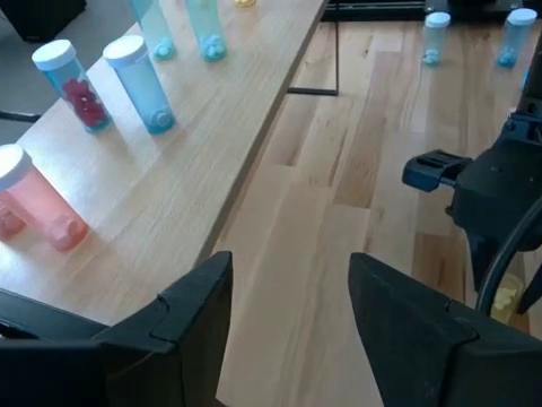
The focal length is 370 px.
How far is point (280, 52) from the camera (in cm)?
29.8
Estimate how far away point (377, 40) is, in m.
0.547
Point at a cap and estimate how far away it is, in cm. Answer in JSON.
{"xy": [5, 164], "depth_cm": 17.0}
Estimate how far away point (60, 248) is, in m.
0.208
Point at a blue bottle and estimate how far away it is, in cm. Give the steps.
Position in the image: (128, 51)
Endpoints: (118, 38), (171, 127)
Size in pixels = √((171 - 118)² + (127 - 38)²) = 104 px
Real size ≈ 6.5 cm
Depth = focal length · real size / size in pixels = 370 · 6.5 / 104 = 23.1 cm
